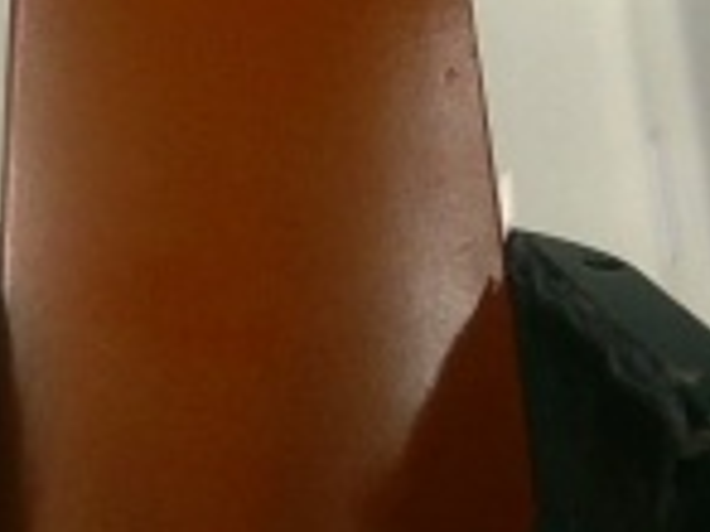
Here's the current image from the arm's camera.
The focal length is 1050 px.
I want to know how far the box at (239, 171) is from the camera.
[1] 8.6 centimeters
[2] 5.9 centimeters
=> [1] 8.6 centimeters
how far is it the box at (239, 171) to the spot at pixel (166, 7)
[1] 1.7 centimeters
[2] 6.6 centimeters
[3] 3.3 centimeters
[4] 13.2 centimeters
=> [1] 1.7 centimeters
In terms of distance to the camera, which is greater: the spot at pixel (572, 292) or the spot at pixel (557, 215)?
[1] the spot at pixel (557, 215)
[2] the spot at pixel (572, 292)
=> [1] the spot at pixel (557, 215)
Estimate the camera's range to the spot at pixel (166, 7).
[1] 5.4 centimeters
[2] 25.1 centimeters
[3] 9.0 centimeters
[4] 15.0 centimeters
=> [3] 9.0 centimeters
Measure the spot at pixel (572, 292) to the spot at pixel (451, 273), straight line.
=> 0.9 centimeters
What's the distance between the spot at pixel (350, 500) and the spot at pixel (557, 215)?
[1] 18.5 centimeters
[2] 9.8 centimeters
=> [1] 18.5 centimeters
Looking at this photo, what's the depth of the spot at pixel (350, 500)?
[1] 2.5 centimeters
[2] 8.0 centimeters
[3] 1.4 centimeters
[4] 4.4 centimeters
=> [2] 8.0 centimeters
